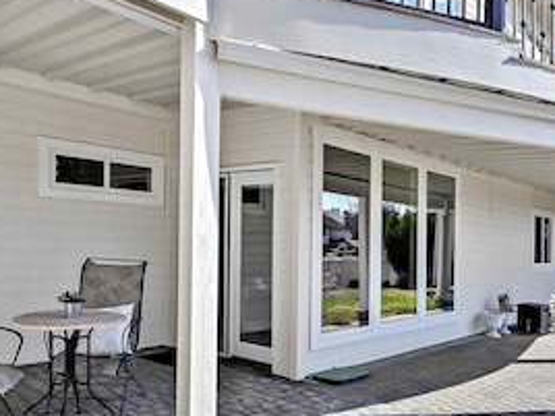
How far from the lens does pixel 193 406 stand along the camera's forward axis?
12.1 ft

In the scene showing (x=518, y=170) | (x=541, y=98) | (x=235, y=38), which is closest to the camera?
(x=235, y=38)

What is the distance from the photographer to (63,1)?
4.11m

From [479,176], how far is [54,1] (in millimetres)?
7139

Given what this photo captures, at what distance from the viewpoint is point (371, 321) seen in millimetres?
6944

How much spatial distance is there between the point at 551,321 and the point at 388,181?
5940mm

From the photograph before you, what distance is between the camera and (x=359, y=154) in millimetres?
6837

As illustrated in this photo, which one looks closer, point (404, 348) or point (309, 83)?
point (309, 83)

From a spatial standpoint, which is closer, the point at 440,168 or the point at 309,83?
the point at 309,83

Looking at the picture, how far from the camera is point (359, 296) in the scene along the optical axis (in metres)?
6.82

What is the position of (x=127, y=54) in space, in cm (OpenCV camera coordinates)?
(-123, -128, 527)

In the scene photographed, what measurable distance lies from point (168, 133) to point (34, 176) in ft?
5.61

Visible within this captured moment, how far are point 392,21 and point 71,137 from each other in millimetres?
3916

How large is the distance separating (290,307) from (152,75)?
2.67 m

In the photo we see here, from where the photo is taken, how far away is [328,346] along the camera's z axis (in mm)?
6268

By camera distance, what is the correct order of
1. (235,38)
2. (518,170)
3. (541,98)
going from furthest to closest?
(518,170), (541,98), (235,38)

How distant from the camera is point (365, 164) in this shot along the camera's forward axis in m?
6.94

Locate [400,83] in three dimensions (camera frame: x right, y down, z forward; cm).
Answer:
(95, -92, 436)

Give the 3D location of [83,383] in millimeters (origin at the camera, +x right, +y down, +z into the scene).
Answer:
(-1780, 1676, 5678)

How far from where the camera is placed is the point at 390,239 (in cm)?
730

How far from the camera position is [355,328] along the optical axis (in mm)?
6687

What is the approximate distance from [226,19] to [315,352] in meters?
3.60

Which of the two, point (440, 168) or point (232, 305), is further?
point (440, 168)
